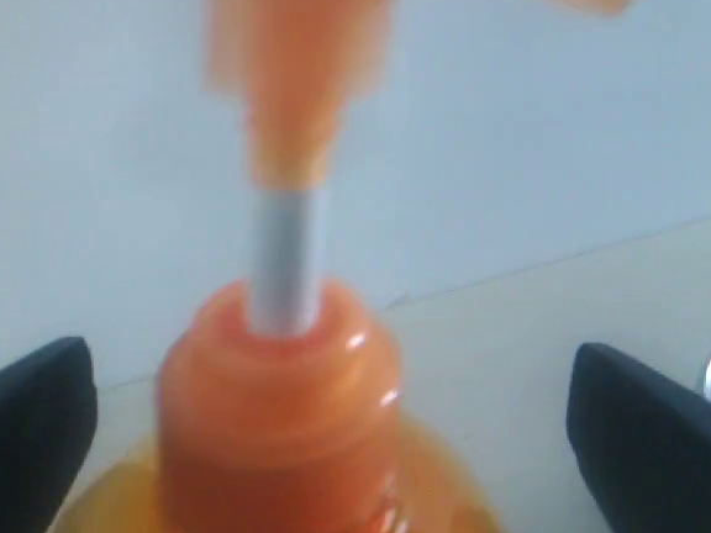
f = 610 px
Estimate how far the surface at (47, 264) lies from the surface at (369, 343) in the physical scene. Give it in inches.
9.3 inches
What is the depth value of the surface at (417, 11)? Give it in inches.
16.5 inches
Would the surface at (578, 37) be farther from the viewpoint than the surface at (29, 235)?
yes
Which sits further from the lens, the surface at (47, 264) or the surface at (475, 297)?
the surface at (475, 297)
In this photo, does the surface at (619, 98) lie less than 50 inches from the point the shot was taken from?
yes
